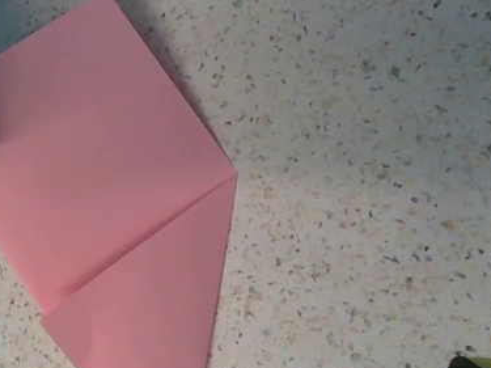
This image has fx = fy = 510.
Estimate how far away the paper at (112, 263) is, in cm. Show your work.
Physical span ≈ 9.4 cm
Opposite edges: (42, 308), (235, 187)
Span in the image = sqrt((235 - 42)^2 + (308 - 187)^2) = 228 px
Depth = focal length * physical span / span in the image = 510 * 9.4 / 228 = 21.0 cm
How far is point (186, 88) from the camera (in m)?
0.223
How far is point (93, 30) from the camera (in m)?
0.219
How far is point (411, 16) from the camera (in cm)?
18.7
